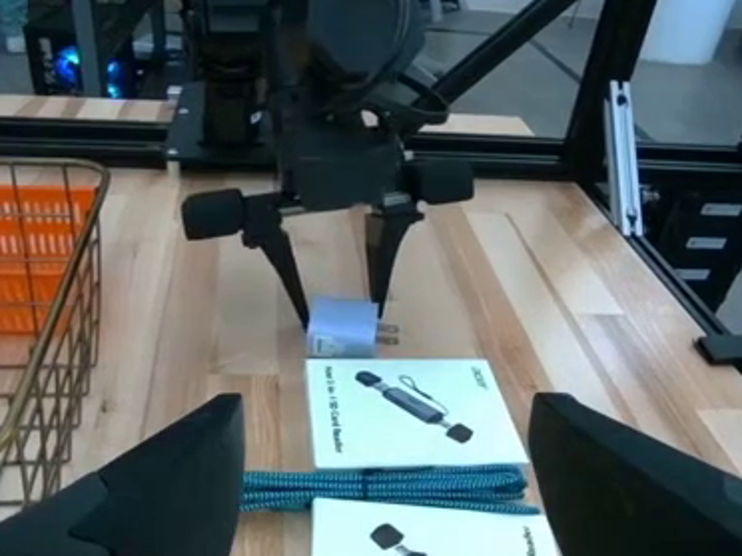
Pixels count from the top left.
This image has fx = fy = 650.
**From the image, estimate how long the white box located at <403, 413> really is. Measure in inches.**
4.5in.

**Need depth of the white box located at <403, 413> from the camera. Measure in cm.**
37.0cm.

